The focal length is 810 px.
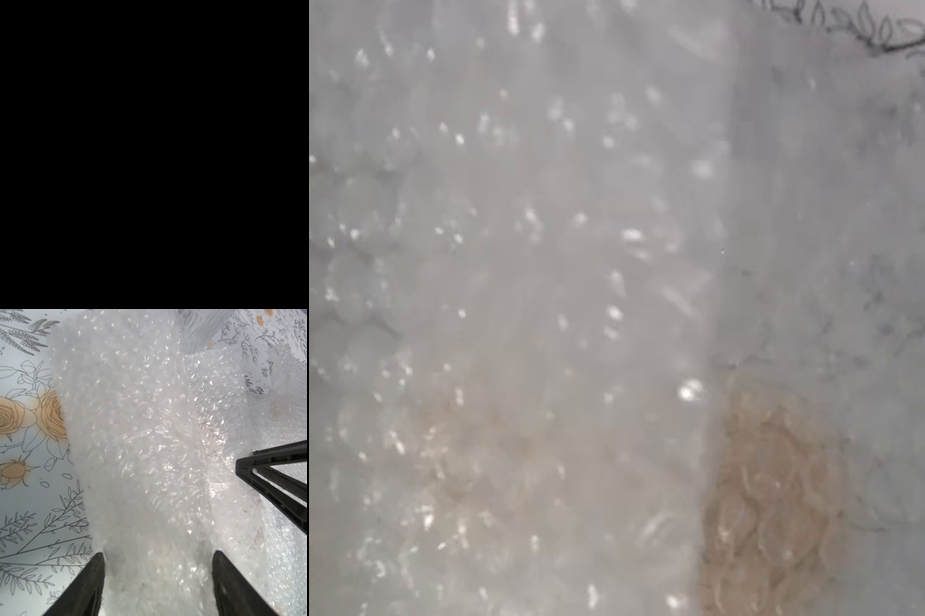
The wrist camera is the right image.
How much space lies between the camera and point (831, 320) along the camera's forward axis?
126 millimetres

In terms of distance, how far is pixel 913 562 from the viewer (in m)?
0.120

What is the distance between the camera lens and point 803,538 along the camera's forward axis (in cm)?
12.4

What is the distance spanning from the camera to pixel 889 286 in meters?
0.125

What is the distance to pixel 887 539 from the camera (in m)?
0.121

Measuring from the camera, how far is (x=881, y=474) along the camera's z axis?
0.122 metres

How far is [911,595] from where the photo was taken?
119 millimetres
